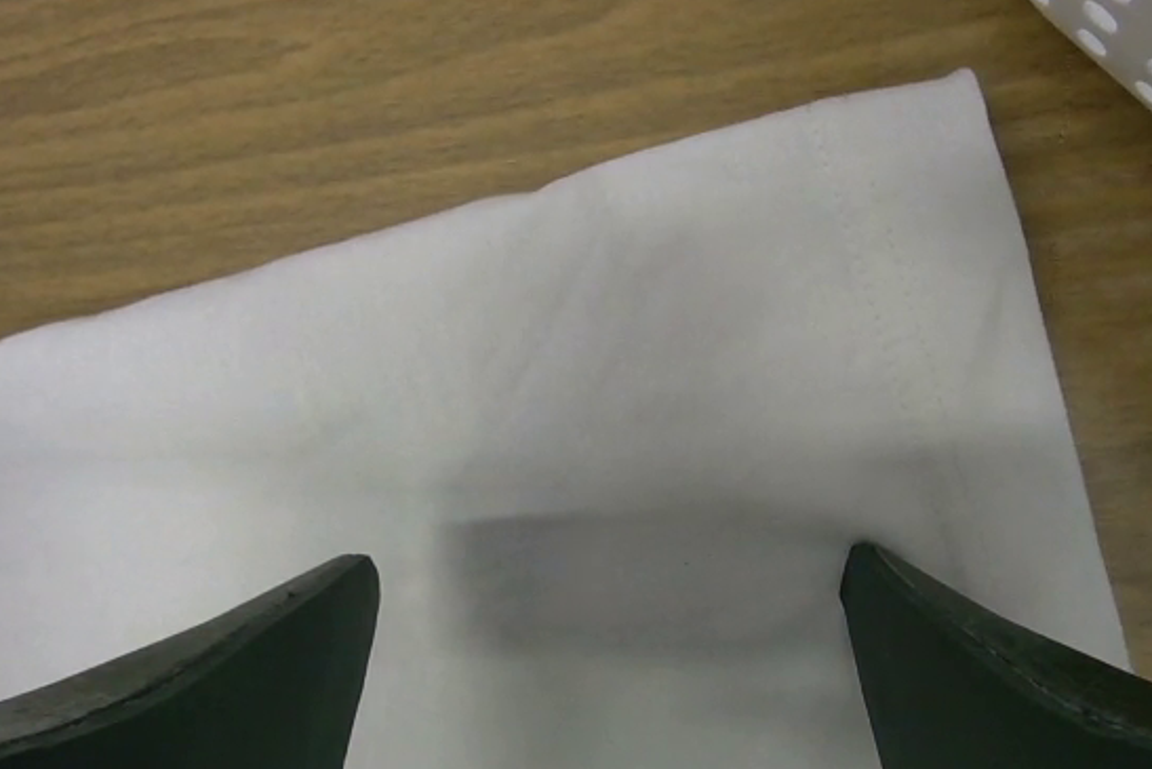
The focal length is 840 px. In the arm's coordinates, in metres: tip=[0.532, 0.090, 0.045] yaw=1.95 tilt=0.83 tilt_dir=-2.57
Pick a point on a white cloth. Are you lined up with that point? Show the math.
White cloth: at (607, 409)
Where the gripper would land if it went straight down: (624, 558)
Offset right in the picture ≈ -0.002 m
Offset up in the picture ≈ 0.029 m
Picture right, in the arm's axes = (cos(yaw), sin(yaw)) = (cos(1.95), sin(1.95)) = (-0.370, 0.929)
Picture up, in the arm's axes = (-sin(yaw), cos(yaw)) = (-0.929, -0.370)
Move = offset right * picture right + offset up * picture up = -0.002 * (-0.370, 0.929) + 0.029 * (-0.929, -0.370) = (-0.026, -0.013) m
New position = tip + move = (0.532, 0.090) + (-0.026, -0.013) = (0.506, 0.077) m
Distance to move = sqrt((-0.026)^2 + (-0.013)^2) = 0.029 m
Lined up (within 0.02 m)? 0.029 >= 0.02, so no
